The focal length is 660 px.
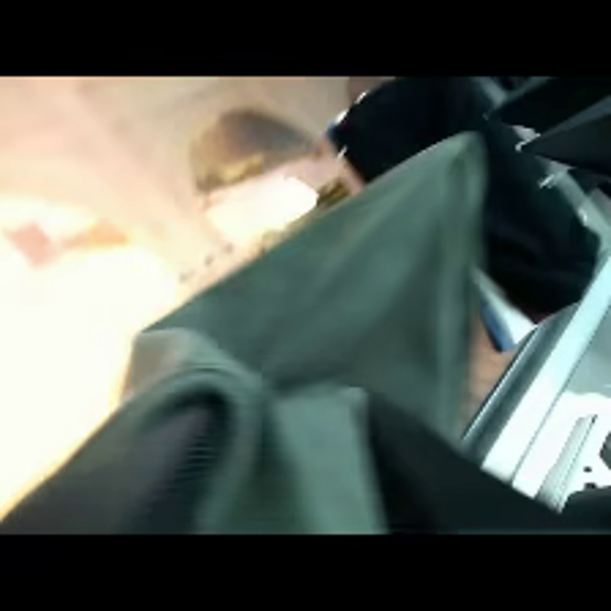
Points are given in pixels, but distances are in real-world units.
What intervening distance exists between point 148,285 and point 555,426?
53.1 cm

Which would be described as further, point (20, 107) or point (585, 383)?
point (585, 383)

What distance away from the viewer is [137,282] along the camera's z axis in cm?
60.3

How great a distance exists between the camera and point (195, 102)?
74.4 cm

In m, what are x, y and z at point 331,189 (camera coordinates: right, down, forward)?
(0.055, -0.151, 0.781)

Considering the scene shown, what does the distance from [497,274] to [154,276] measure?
409mm

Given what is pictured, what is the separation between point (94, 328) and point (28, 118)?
0.753 ft

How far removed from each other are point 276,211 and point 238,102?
0.152m

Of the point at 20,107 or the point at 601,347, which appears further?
the point at 601,347

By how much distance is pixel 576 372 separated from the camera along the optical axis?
878 mm

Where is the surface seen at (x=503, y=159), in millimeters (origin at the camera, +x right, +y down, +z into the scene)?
(261, -187, 783)

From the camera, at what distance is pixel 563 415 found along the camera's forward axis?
0.828m

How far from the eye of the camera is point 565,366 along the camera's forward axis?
0.866m

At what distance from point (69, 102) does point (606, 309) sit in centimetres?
79.6

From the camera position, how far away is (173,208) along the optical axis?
659 mm

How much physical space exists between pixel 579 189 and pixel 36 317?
682 mm

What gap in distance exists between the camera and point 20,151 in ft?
1.998

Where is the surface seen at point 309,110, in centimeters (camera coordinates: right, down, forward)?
(3.1, -25.8, 82.2)

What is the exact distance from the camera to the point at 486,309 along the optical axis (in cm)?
78.9

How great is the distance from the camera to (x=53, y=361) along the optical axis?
52.8cm
